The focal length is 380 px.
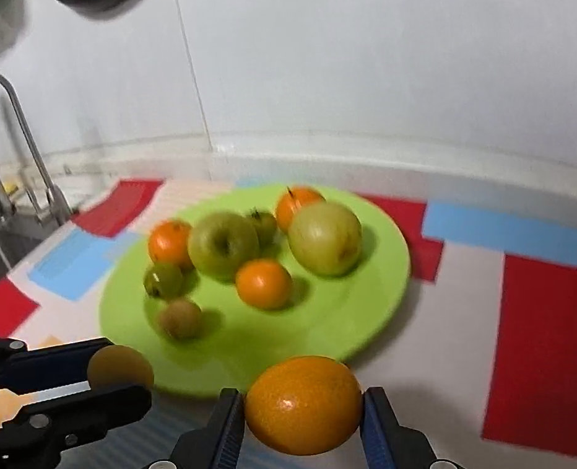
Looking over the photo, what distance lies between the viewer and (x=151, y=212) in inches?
15.52

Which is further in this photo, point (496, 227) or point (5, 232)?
point (5, 232)

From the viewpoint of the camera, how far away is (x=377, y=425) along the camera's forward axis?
88 millimetres

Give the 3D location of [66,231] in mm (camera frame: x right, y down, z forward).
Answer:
(-254, -12, 386)

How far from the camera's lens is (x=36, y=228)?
0.50m

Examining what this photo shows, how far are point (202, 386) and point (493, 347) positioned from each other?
0.533 feet

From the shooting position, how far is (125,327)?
22.9 centimetres

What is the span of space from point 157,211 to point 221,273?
0.17 meters

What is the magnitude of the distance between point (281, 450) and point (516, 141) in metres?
0.28

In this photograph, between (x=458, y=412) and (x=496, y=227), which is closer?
(x=458, y=412)

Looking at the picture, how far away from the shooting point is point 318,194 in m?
0.29

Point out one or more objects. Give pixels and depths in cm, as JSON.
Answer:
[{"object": "orange", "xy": [304, 405], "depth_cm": 9.9}, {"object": "brown fruit", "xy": [120, 365], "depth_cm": 13.4}]

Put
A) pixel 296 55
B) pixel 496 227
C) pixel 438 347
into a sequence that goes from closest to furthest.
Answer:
1. pixel 438 347
2. pixel 496 227
3. pixel 296 55

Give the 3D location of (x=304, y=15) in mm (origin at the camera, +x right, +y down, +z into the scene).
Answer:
(12, -183, 279)

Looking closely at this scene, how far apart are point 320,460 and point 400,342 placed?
0.273 ft

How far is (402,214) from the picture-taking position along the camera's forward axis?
29.7 cm

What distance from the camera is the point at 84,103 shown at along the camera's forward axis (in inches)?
17.91

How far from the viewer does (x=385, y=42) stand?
26.4 centimetres
